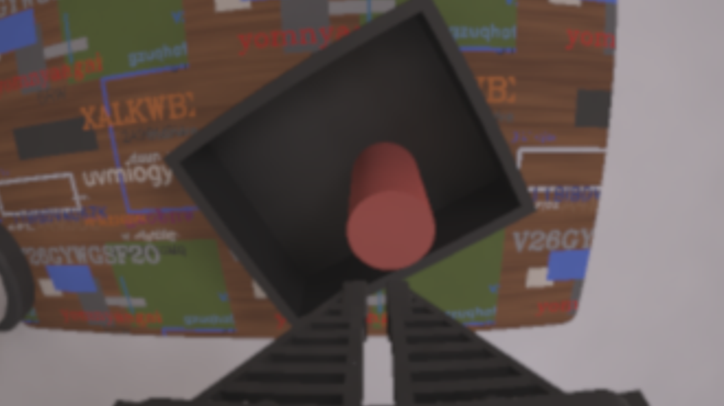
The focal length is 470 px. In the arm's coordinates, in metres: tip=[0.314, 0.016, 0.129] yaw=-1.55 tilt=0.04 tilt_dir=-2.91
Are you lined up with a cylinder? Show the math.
Cylinder: pixel (389, 209)
Where the gripper would land: (374, 229)
Error right in the image ≈ 0.005 m
Error up in the image ≈ 0.008 m
Image right, in the arm's axes = (cos(yaw), sin(yaw)) = (cos(-1.55), sin(-1.55)) = (0.021, -1.000)
Image up, in the arm's axes = (-sin(yaw), cos(yaw)) = (1.000, 0.021)
Move = error right × image right + error up × image up = 0.005 × (0.021, -1.000) + 0.008 × (1.000, 0.021) = (0.008, -0.005) m
Target = tip + move = (0.314, 0.016) + (0.008, -0.005) = (0.322, 0.011) m
Length of the move = √(0.008² + (-0.005)²) = 0.009 m
Lined up (within 0.02 m)? 0.009 < 0.02, so yes
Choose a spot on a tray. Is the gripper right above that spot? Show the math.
Tray: pixel (319, 139)
Where the gripper would land: (374, 229)
Error right in the image ≈ -0.025 m
Error up in the image ≈ 0.018 m
Image right, in the arm's axes = (cos(yaw), sin(yaw)) = (cos(-1.55), sin(-1.55)) = (0.021, -1.000)
Image up, in the arm's axes = (-sin(yaw), cos(yaw)) = (1.000, 0.021)
Move = error right × image right + error up × image up = -0.025 × (0.021, -1.000) + 0.018 × (1.000, 0.021) = (0.017, 0.025) m
Target = tip + move = (0.314, 0.016) + (0.017, 0.025) = (0.331, 0.041) m
Length of the move = √(0.017² + 0.025²) = 0.030 m
Lined up (within 0.02 m)? 0.030 ≥ 0.02, so no
